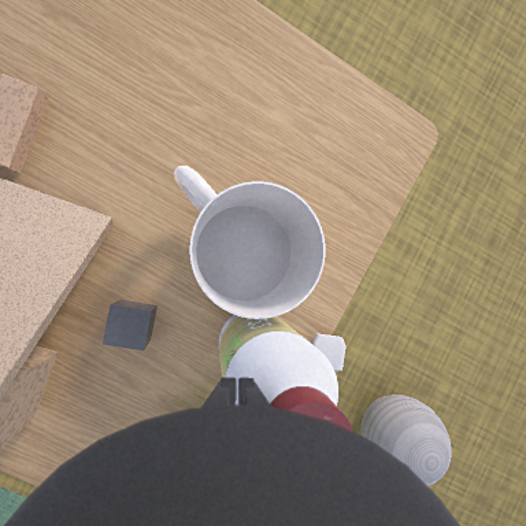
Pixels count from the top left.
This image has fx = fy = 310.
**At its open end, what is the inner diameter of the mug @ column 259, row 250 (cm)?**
About 7.0 cm.

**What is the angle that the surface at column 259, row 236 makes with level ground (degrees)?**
About 0 deg.

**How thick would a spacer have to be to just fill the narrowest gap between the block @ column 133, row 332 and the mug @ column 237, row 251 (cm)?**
About 3.7 cm.

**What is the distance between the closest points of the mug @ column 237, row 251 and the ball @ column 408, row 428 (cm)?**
About 10.7 cm.

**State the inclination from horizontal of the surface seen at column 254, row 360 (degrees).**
About 62 deg.

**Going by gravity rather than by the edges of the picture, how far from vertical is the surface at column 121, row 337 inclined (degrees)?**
About 90 deg.

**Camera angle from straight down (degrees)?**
About 11 deg.

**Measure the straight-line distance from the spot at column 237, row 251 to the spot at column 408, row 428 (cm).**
About 16.2 cm.

